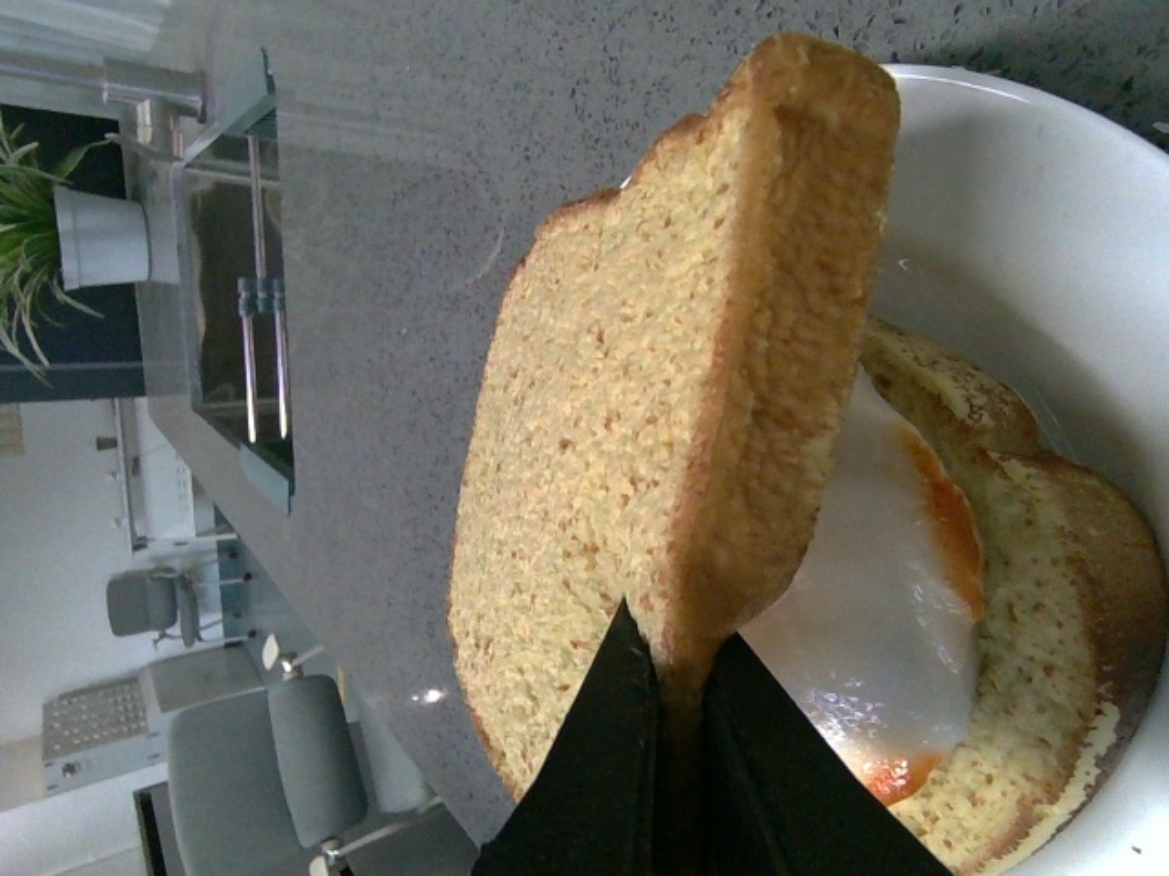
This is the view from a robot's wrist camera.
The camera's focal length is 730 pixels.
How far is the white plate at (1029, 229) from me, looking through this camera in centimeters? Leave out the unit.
12.0

